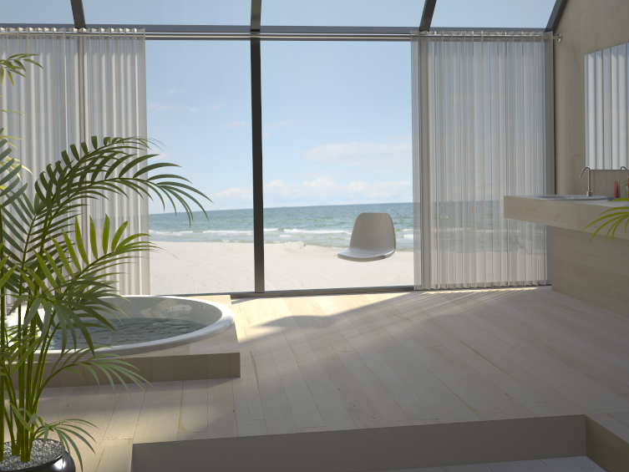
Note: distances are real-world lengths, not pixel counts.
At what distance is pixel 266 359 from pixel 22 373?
210 centimetres

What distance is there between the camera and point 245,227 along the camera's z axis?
636 inches

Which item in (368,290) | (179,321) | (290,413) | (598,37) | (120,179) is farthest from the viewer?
(368,290)

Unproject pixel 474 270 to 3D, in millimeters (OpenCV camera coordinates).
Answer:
(1292, 274, 6046)

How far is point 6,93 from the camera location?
544 cm

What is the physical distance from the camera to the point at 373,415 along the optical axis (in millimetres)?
3166

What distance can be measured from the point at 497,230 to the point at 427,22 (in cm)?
179

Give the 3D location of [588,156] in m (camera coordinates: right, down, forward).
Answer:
(2.07, -0.60, 5.59)

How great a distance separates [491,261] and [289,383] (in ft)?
9.55

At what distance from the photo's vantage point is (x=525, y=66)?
5971mm

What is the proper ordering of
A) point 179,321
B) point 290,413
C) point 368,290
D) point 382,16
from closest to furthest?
point 290,413
point 179,321
point 368,290
point 382,16

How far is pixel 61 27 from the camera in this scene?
5524mm

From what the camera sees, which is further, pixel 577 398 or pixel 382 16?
pixel 382 16

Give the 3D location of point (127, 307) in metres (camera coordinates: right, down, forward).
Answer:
(-1.29, 0.49, 5.14)

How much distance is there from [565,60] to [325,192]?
1046cm

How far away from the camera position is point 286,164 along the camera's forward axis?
16115 millimetres

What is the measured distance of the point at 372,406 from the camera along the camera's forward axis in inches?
129

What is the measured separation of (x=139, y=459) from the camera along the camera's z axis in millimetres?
2889

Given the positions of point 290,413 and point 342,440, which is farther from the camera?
point 290,413

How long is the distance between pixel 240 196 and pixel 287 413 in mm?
13054

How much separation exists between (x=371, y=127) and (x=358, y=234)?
419 inches

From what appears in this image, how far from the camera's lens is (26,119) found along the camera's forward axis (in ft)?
17.9

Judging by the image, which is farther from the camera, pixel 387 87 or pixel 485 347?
pixel 387 87
